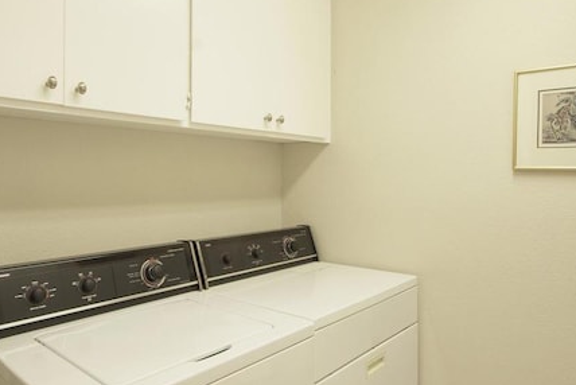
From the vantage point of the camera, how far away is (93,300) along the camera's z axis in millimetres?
1282

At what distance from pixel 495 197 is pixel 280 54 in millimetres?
1064

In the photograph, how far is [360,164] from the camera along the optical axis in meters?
1.97

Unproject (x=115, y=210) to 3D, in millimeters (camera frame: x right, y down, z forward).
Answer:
(-670, 69, 1600)

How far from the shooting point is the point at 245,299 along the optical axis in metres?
1.47

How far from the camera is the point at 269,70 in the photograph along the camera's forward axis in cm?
172

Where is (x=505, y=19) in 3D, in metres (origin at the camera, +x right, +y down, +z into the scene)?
(0.83, -0.66, 1.53)

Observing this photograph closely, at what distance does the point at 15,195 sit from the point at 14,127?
0.22 metres

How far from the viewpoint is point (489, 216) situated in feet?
5.27

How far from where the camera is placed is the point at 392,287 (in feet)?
5.35

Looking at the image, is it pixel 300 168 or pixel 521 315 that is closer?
pixel 521 315

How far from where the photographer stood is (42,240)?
1411 mm

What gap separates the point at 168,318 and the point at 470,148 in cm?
130

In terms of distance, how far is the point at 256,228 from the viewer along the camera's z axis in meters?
2.17

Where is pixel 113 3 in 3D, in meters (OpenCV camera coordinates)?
(-0.52, -0.57, 1.21)

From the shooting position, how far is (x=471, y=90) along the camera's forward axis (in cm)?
163

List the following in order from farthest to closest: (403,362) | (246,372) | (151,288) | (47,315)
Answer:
(403,362)
(151,288)
(47,315)
(246,372)

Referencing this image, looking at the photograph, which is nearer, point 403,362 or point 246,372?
point 246,372

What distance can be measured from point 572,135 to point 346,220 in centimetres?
100

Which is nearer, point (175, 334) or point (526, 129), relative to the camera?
point (175, 334)

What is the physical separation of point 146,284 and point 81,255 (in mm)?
234

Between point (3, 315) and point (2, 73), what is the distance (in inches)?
24.8

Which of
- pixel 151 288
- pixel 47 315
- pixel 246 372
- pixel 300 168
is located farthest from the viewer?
pixel 300 168
